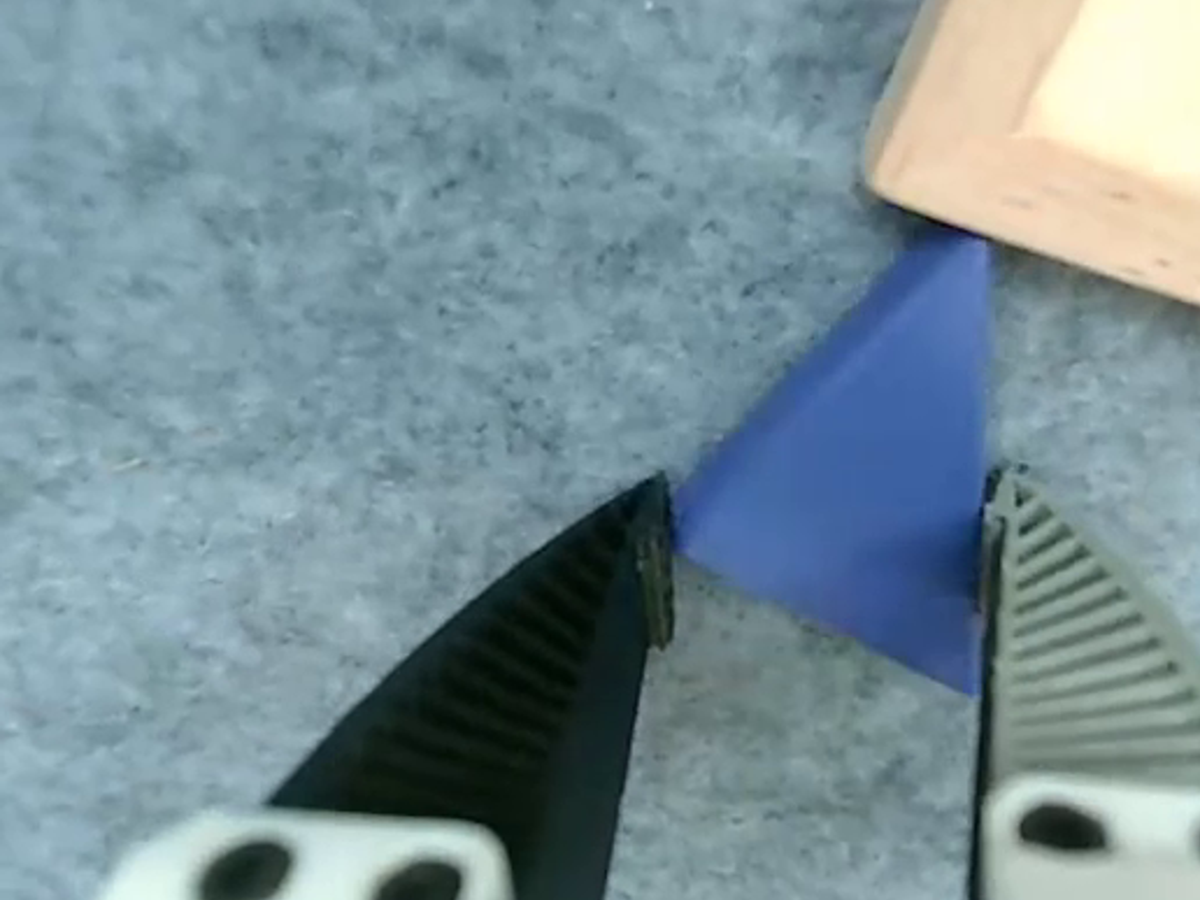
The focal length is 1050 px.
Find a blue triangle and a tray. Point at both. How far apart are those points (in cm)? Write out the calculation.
Blue triangle: at (859, 475), depth ≈ 11.0 cm
Tray: at (1117, 240), depth ≈ 9.2 cm
Difference across the image ≈ 3.0 cm
Depth difference = 11.0 - 9.2 = 1.8 cm
Distance = sqrt(difference across the image^2 + depth difference^2) = sqrt(3.0^2 + 1.8^2) = 3.5 cm
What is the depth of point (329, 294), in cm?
10.4
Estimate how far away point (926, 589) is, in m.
0.120
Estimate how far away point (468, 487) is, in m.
0.119
